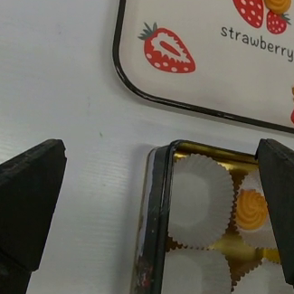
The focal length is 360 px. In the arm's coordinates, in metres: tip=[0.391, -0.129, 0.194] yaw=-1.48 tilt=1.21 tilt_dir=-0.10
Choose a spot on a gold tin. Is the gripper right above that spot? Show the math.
Gold tin: pixel (154, 247)
Spot straight below the gripper: (76, 178)
Error right in the image ≈ 0.056 m
Error up in the image ≈ -0.054 m
Image right, in the arm's axes = (cos(yaw), sin(yaw)) = (cos(-1.48), sin(-1.48)) = (0.091, -0.996)
Image up, in the arm's axes = (-sin(yaw), cos(yaw)) = (0.996, 0.091)
Move = error right × image right + error up × image up = 0.056 × (0.091, -0.996) + (-0.054) × (0.996, 0.091) = (-0.049, -0.061) m
Target = tip + move = (0.391, -0.129) + (-0.049, -0.061) = (0.342, -0.190) m
Distance to move = √((-0.049)² + (-0.061)²) = 0.078 m
Lined up (within 0.02 m)? 0.078 ≥ 0.02, so no
